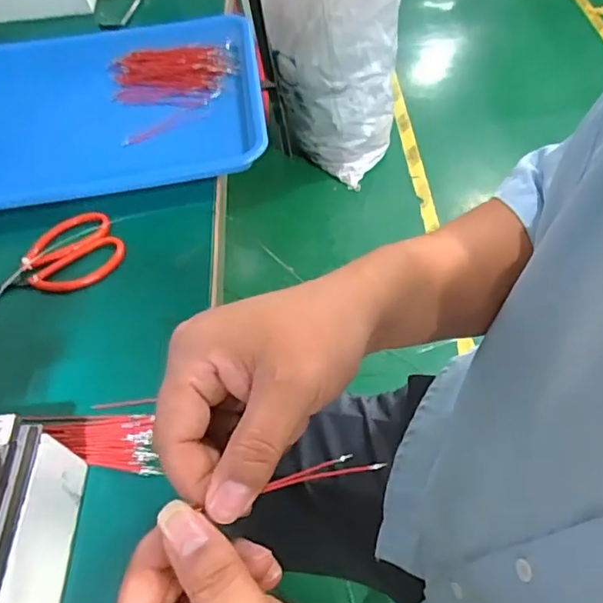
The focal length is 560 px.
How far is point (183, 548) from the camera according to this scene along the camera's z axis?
223mm

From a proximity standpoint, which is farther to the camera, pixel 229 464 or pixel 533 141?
pixel 533 141

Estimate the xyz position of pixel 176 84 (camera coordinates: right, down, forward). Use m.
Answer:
(-0.125, -0.226, 0.599)

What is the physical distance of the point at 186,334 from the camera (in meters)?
0.25

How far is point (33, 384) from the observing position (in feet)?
1.39

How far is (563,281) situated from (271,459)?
0.18m

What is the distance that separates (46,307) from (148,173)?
144 mm

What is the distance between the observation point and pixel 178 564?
22.1 cm

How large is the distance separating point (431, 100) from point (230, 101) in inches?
58.18

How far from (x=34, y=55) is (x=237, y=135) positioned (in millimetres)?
274

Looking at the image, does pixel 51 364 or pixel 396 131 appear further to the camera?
pixel 396 131

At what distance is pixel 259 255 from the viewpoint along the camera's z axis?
144.6 centimetres

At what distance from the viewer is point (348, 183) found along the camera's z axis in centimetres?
153.0

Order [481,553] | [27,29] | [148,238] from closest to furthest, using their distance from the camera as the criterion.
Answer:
[481,553], [148,238], [27,29]

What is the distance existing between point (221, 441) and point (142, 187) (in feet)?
1.05

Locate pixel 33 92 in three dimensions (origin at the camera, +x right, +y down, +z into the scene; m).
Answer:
(-0.272, -0.219, 0.622)

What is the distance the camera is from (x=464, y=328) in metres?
0.36

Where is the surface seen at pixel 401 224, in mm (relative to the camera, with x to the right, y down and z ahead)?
(287, -217, 1519)

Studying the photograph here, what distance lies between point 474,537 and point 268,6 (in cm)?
121.1

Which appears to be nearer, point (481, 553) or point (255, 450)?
point (255, 450)

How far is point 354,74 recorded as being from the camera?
51.41 inches

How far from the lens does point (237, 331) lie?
248 mm

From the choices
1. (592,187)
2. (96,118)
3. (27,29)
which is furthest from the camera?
(27,29)
